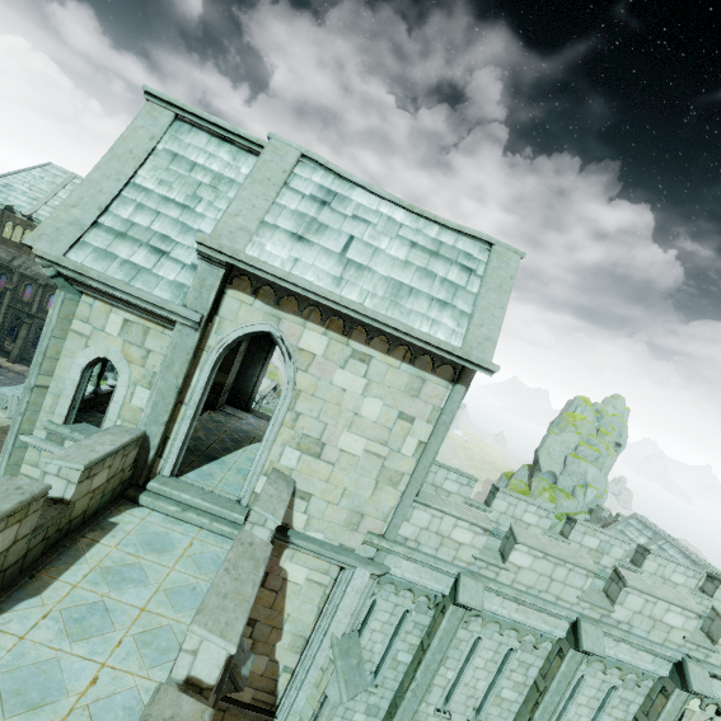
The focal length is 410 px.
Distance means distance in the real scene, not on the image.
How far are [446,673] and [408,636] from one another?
61.3 inches

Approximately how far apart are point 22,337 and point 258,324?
4699cm

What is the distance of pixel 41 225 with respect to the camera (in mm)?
8860

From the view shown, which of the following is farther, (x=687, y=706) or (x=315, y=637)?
(x=687, y=706)

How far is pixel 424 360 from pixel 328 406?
2493 mm

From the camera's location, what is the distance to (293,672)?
10.4 meters

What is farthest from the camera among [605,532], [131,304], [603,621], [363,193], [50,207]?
[50,207]

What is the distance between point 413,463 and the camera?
32.2 feet

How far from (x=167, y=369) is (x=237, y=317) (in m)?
1.89

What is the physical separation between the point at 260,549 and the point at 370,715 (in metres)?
7.85

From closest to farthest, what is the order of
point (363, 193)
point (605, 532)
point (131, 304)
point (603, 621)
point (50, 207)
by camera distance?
1. point (131, 304)
2. point (363, 193)
3. point (603, 621)
4. point (605, 532)
5. point (50, 207)

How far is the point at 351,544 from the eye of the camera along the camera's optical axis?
10.1 meters

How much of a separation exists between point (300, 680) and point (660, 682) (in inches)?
384

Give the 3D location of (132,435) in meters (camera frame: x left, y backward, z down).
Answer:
(4.72, -8.65, 1.57)

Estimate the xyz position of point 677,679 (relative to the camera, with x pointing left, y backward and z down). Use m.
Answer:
(-8.39, -10.30, 8.43)

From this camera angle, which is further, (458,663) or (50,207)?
(50,207)

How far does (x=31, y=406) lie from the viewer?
9.44m

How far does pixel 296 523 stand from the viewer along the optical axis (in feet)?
32.7

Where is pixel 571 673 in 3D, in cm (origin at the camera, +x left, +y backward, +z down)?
(-547, -1017, 807)

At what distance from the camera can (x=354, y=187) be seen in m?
9.75

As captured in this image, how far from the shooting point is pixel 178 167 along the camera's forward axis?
10.2 m

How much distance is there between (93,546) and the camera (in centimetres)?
757

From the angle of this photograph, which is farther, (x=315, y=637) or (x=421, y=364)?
(x=315, y=637)
